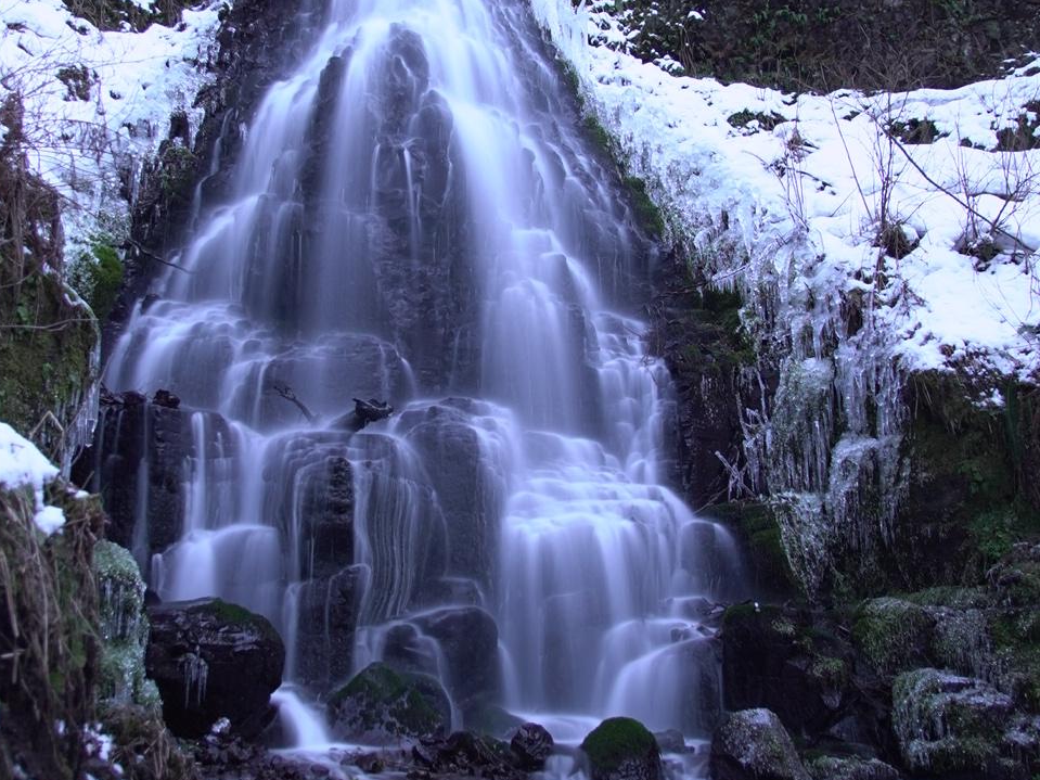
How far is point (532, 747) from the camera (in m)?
6.039
